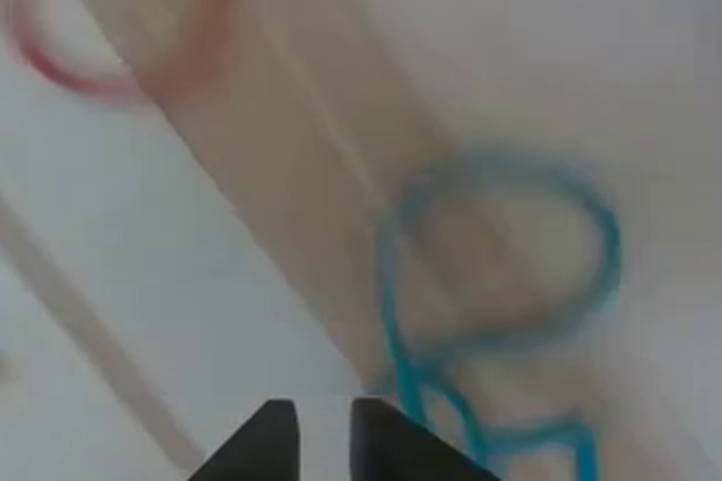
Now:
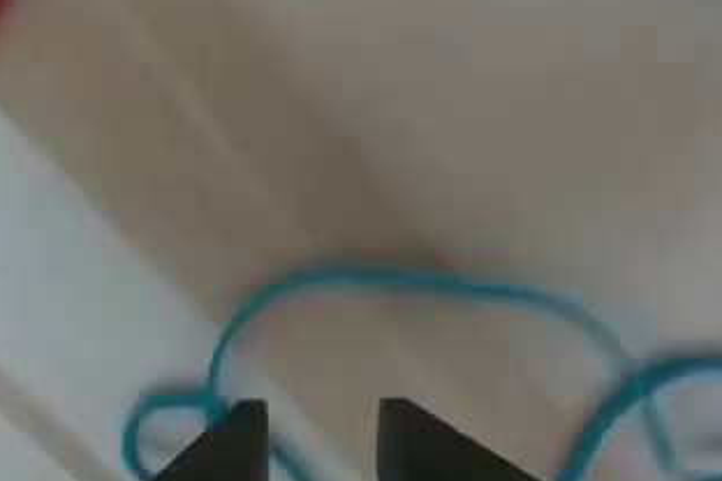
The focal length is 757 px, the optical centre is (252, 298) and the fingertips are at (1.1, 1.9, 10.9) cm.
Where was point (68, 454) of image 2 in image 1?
[184, 456]
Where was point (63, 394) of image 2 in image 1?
[190, 398]
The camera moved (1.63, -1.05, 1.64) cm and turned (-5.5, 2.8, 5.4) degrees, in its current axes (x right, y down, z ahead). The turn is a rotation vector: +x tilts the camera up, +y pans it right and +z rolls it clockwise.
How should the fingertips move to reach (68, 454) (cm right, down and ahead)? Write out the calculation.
Same point in image 1: (184, 456)
Lens distortion: small
With the camera's turn undone = (184, 456) rotated by (5.5, -2.8, -5.4) degrees = (160, 389)
Shift in x = 160 - 68 = 92 px
Pixels from centre = 160 - 252 = -92 px
Depth = (focal length * move right - pixels from centre * move ahead) / shift = (757 * 1.63 - (-92) * 1.64) / 92 = (1233.91 - (-150.88)) / 92 = 1384.79 / 92 = 15.1 cm
Right of the camera = (x - centre x) * depth / focal length = (68 - 252) * 15.1 / 757 = -3.7 cm
Down from the camera = (y - centre y) * depth / focal length = (454 - 298) * 15.1 / 757 = 3.1 cm
Offset = (right, down, depth) - fingertips = (-3.7, 3.1, 15.1) - (1.1, 1.9, 10.9) = (-4.8, 1.2, 4.2) cm
Between the fingers? no
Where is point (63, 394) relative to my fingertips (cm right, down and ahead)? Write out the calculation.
Same point in image 1: (190, 398)
Lens distortion: small
With the camera's turn undone = (190, 398) rotated by (5.5, -2.8, -5.4) degrees = (160, 332)
Shift in x = 160 - 63 = 97 px
Pixels from centre = 160 - 252 = -92 px
Depth = (focal length * move right - pixels from centre * move ahead) / shift = (757 * 1.63 - (-92) * 1.64) / 97 = (1233.91 - (-150.88)) / 97 = 1384.79 / 97 = 14.3 cm
Right of the camera = (x - centre x) * depth / focal length = (63 - 252) * 14.3 / 757 = -3.6 cm
Down from the camera = (y - centre y) * depth / focal length = (394 - 298) * 14.3 / 757 = 1.8 cm
Offset = (right, down, depth) - fingertips = (-3.6, 1.8, 14.3) - (1.1, 1.9, 10.9) = (-4.7, -0.1, 3.4) cm
Between the fingers? no
